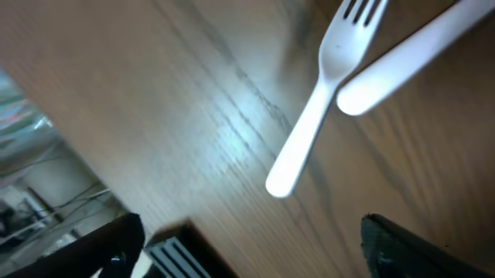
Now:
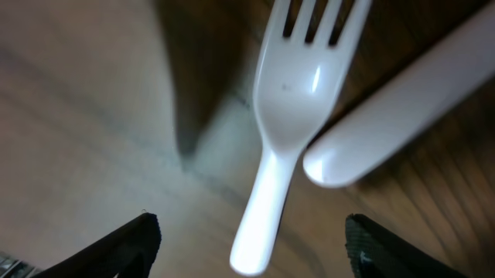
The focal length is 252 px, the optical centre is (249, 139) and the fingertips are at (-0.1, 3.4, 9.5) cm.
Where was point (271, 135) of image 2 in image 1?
[325, 71]
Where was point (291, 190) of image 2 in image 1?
[325, 118]
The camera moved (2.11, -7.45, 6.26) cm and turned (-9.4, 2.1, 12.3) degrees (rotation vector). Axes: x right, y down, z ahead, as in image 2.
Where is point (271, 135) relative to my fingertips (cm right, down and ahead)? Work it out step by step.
In image 1: (325, 71)
Lens distortion: small
Without the rotation = (325, 71) rotated by (9.4, -2.1, -12.3) degrees = (298, 10)
Parallax in y = 10 - 135 = -125 px
Pixels from centre = 10 - 139 = -129 px
Depth = (focal length × move down - pixels from centre × move ahead) / parallax = (252 × (-7.45) - (-129) × 6.26) / (-125) = (-1877.4 - (-807.54)) / (-125) = -1069.86 / (-125) = 8.6 cm
Right of the camera = (x - centre x) × depth / focal length = (271 - 249) × 8.6 / 252 = 0.8 cm
Down from the camera = (y - centre y) × depth / focal length = (135 - 139) × 8.6 / 252 = -0.1 cm
Offset = (right, down, depth) - fingertips = (0.8, -0.1, 8.6) - (-0.1, 3.4, 9.5) = (0.9, -3.5, -0.9) cm
Is that point where the fingertips would close? no
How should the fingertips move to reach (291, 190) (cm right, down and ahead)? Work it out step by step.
In image 1: (325, 118)
Lens distortion: small
Without the rotation = (325, 118) rotated by (9.4, -2.1, -12.3) degrees = (307, 61)
Parallax in y = 61 - 190 = -129 px
Pixels from centre = 61 - 139 = -78 px
Depth = (focal length × move down - pixels from centre × move ahead) / parallax = (252 × (-7.45) - (-78) × 6.26) / (-129) = (-1877.4 - (-488.28)) / (-129) = -1389.12 / (-129) = 10.8 cm
Right of the camera = (x - centre x) × depth / focal length = (291 - 249) × 10.8 / 252 = 1.8 cm
Down from the camera = (y - centre y) × depth / focal length = (190 - 139) × 10.8 / 252 = 2.2 cm
Offset = (right, down, depth) - fingertips = (1.8, 2.2, 10.8) - (-0.1, 3.4, 9.5) = (1.9, -1.2, 1.3) cm
Is that point where the fingertips would close? no
